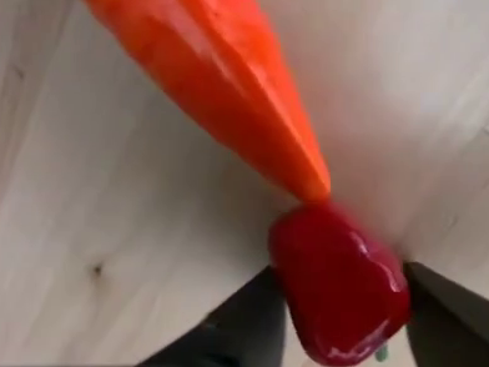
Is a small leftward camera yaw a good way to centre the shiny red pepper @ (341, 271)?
no

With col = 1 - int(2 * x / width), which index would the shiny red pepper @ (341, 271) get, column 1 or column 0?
column 0

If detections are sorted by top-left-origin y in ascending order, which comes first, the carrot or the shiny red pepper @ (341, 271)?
the carrot

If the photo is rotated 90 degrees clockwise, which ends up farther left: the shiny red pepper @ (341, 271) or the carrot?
the shiny red pepper

